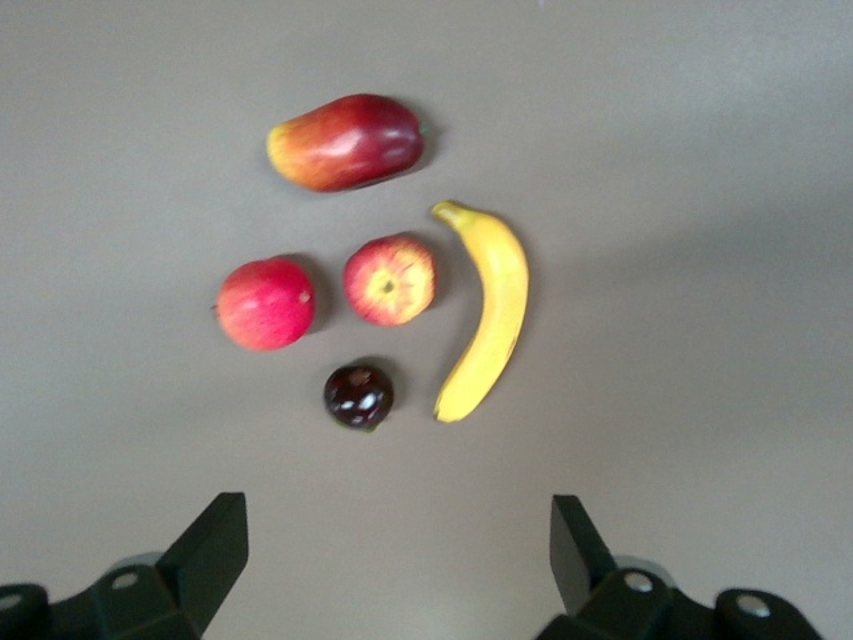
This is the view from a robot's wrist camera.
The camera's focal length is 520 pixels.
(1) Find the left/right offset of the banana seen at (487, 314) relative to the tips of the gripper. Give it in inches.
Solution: Close to 2.2 inches right.
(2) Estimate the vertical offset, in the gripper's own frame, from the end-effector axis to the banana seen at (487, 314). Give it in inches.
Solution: It's 1.9 inches up.
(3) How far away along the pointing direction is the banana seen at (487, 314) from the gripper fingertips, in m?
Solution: Estimated 0.262 meters.
